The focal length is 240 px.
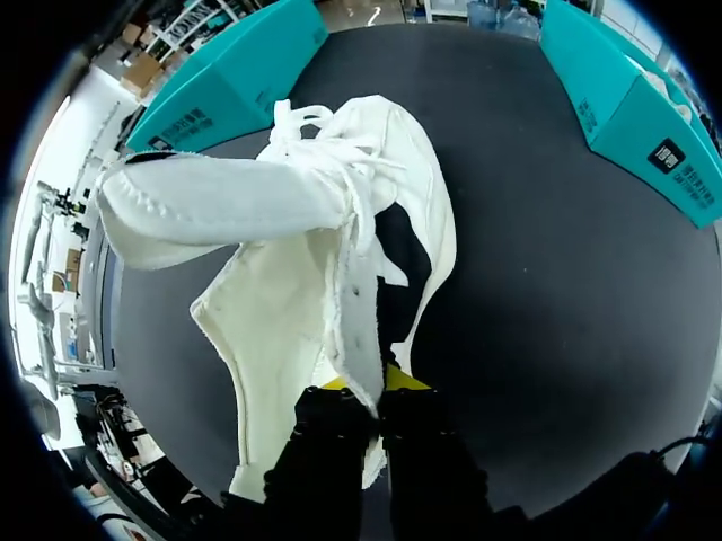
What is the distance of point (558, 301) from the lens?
0.16 meters

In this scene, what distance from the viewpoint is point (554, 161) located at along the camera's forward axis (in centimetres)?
17.4

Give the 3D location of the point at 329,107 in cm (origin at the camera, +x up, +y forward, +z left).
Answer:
(21.6, 24.1, 5.9)

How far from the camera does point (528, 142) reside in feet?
0.60

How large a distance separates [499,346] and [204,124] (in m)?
0.46

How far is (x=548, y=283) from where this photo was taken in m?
0.17

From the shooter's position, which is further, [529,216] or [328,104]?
[328,104]

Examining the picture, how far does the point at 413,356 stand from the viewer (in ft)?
0.60

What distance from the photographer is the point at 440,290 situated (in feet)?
0.61

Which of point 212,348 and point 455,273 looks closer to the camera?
point 455,273

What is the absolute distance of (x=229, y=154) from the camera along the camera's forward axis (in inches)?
10.72

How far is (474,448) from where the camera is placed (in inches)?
6.20

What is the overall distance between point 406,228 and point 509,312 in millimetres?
112

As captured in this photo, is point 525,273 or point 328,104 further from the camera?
point 328,104

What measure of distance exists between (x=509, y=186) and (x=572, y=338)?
151mm

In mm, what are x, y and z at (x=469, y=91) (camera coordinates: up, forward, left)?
(224, 204, -112)

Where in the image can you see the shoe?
[306,260]

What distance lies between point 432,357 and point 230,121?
0.39 meters
